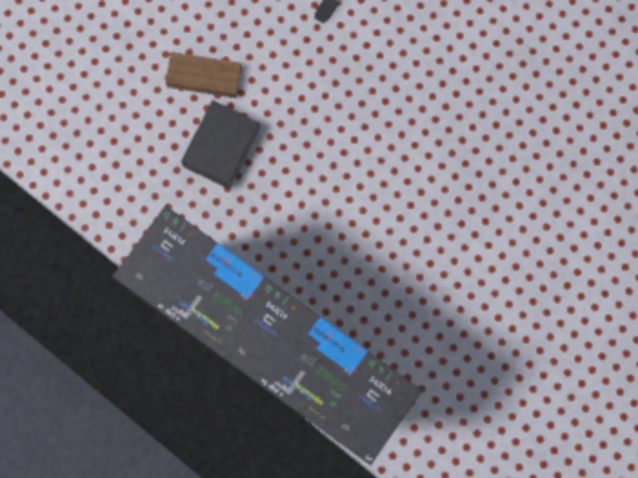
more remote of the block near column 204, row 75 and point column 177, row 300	The block near column 204, row 75.
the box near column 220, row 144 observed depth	881 millimetres.
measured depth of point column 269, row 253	904 millimetres.
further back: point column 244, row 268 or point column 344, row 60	Point column 344, row 60.
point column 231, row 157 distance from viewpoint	881 millimetres.
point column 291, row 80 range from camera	922 millimetres.
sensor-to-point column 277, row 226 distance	907 millimetres.
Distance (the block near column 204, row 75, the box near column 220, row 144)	67 millimetres.
